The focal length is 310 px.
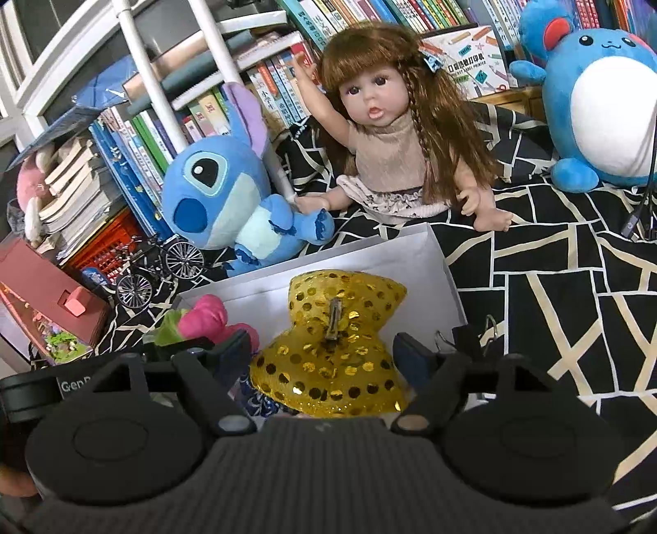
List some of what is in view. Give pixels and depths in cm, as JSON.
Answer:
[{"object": "yellow bow", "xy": [337, 328], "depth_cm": 17.0}, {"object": "box", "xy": [435, 255], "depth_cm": 24.7}]

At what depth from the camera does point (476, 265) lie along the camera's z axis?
0.250m

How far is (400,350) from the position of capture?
13.4cm

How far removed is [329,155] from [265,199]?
4.34 inches

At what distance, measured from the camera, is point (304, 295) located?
0.206 meters

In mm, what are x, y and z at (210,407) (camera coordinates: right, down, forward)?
(-29, 36, 66)

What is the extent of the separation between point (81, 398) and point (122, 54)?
0.740 metres

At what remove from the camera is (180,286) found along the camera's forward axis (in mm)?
445

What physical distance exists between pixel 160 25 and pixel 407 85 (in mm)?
601

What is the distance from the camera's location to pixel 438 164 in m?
0.288

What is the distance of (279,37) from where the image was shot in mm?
322

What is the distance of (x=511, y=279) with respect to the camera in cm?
22.1

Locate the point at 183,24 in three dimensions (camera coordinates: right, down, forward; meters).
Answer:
(-0.312, -0.526, 0.466)

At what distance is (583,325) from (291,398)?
20.7 centimetres

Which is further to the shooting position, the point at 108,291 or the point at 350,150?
the point at 108,291

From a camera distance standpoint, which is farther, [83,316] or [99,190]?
[83,316]

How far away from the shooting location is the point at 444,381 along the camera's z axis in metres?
0.080

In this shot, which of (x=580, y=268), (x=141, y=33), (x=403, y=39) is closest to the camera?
(x=580, y=268)
